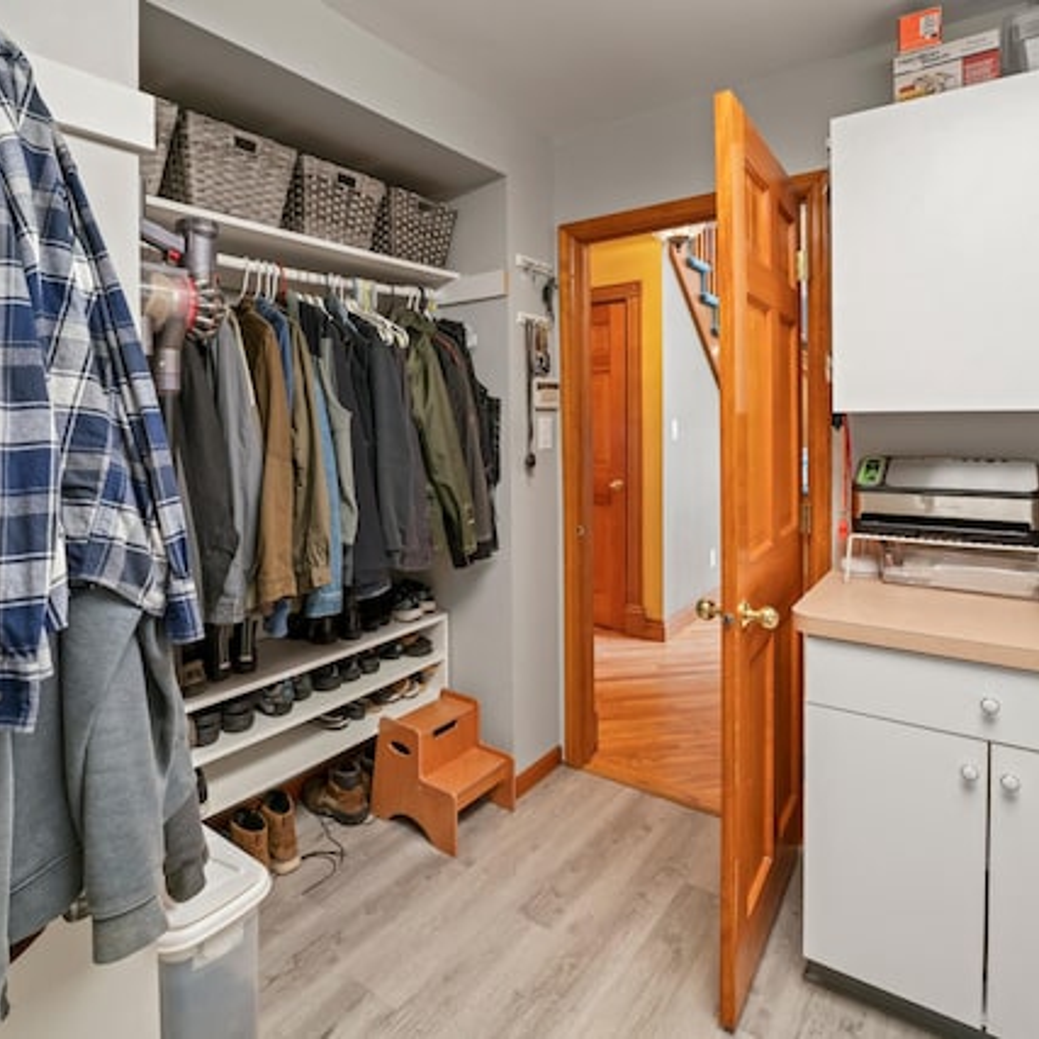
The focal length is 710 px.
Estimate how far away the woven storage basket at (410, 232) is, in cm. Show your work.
Endpoints: (376, 218), (453, 238)
True size ≈ 26.0 cm
Size in the image = √((453 − 376)² + (238 − 218)²) = 80 px
Distance = focal length × true size ÷ size in the image = 710 × 26.0 ÷ 80 = 230.8 cm
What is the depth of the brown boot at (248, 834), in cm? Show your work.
Endpoints: (257, 808), (260, 863)
True size ≈ 16.2 cm
Size in the image = √((260 − 257)² + (863 − 808)²) = 55 px
Distance = focal length × true size ÷ size in the image = 710 × 16.2 ÷ 55 = 209.1 cm
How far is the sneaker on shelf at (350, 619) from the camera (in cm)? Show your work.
Endpoints: (347, 592), (347, 640)
True size ≈ 15.4 cm
Size in the image = 640 − 592 = 48 px
Distance = focal length × true size ÷ size in the image = 710 × 15.4 ÷ 48 = 227.8 cm
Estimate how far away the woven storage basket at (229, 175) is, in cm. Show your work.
Endpoints: (170, 153), (291, 185)
True size ≈ 31.7 cm
Size in the image = √((291 − 170)² + (185 − 153)²) = 125 px
Distance = focal length × true size ÷ size in the image = 710 × 31.7 ÷ 125 = 180.1 cm
